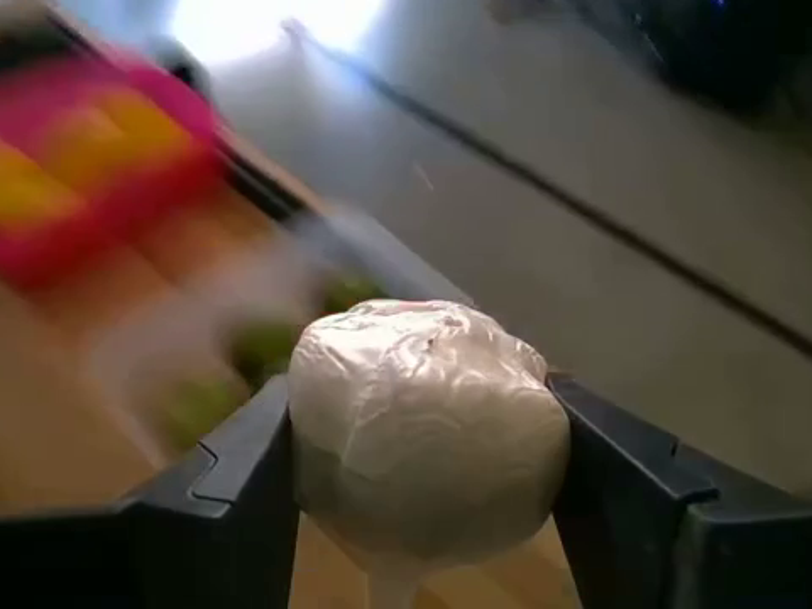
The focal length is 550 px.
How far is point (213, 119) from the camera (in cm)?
42.3
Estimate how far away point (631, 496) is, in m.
0.07
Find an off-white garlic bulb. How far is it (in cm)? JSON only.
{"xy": [430, 422], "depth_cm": 8.0}
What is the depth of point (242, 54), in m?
2.26
